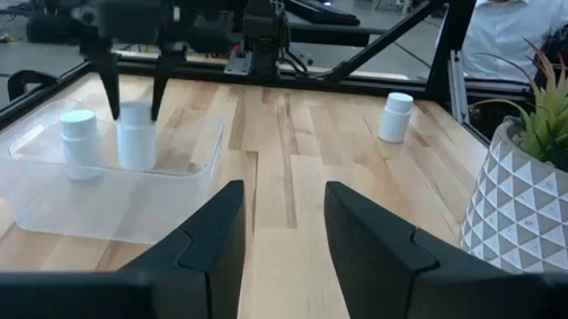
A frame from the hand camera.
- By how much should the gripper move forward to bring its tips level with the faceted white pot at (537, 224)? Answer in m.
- Around 0.142 m to go.
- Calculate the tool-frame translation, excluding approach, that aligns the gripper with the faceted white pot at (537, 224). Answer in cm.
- Move the gripper 20.8 cm right and 10.6 cm down.
